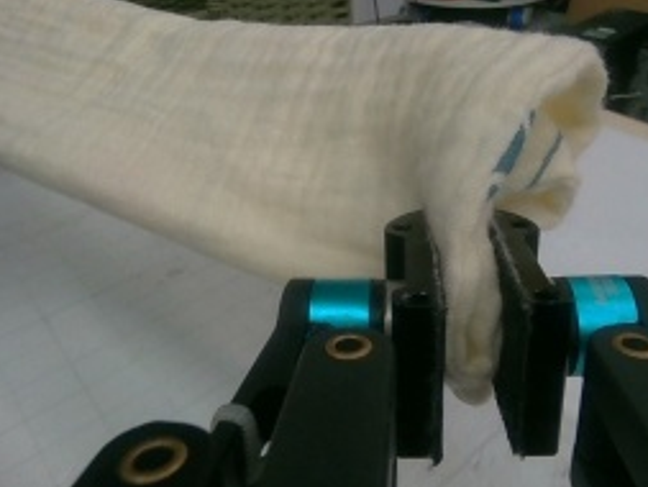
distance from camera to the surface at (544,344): 0.074m.
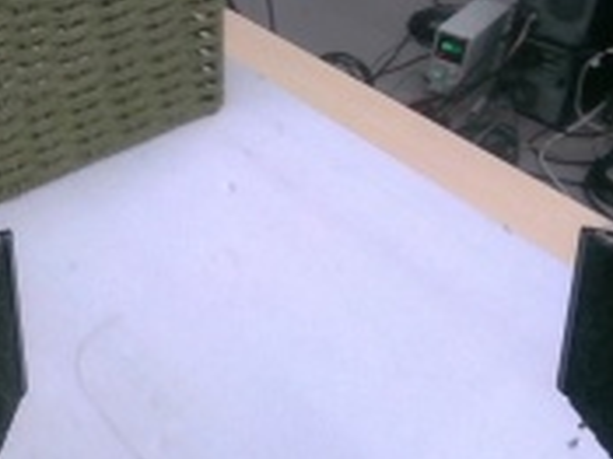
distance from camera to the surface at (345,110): 0.530m.
